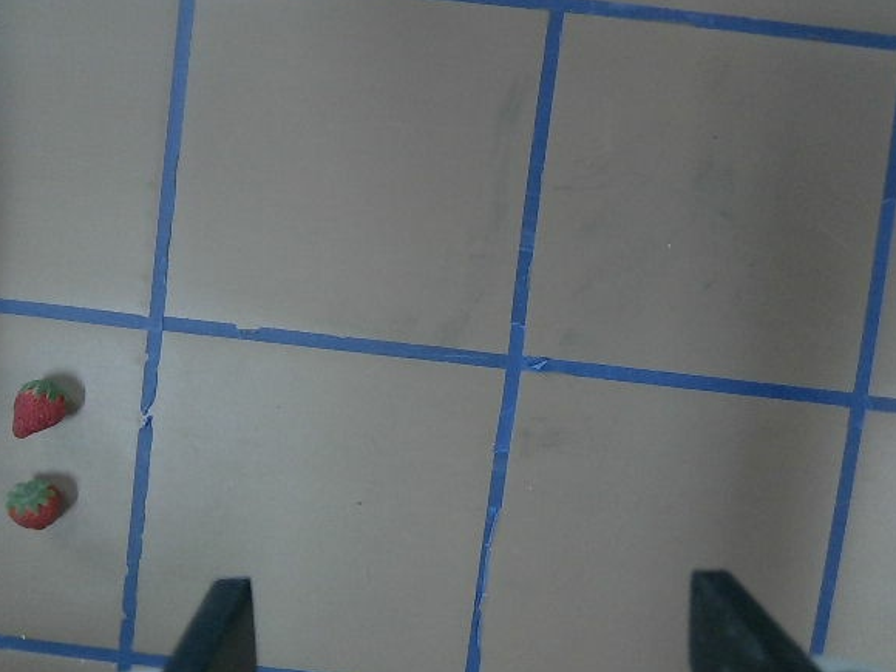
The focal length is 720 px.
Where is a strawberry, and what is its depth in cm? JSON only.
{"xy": [42, 403], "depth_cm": 46.1}
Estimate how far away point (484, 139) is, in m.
0.474
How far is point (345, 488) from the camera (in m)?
0.492
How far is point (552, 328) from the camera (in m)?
0.483
